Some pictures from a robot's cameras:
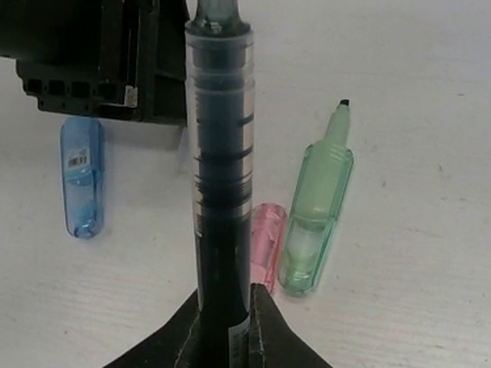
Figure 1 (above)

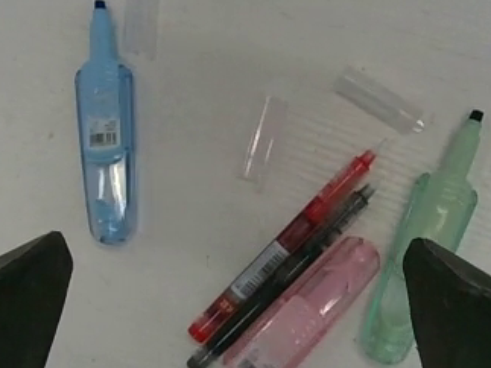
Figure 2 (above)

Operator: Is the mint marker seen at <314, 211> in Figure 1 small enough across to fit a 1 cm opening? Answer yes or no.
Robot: No.
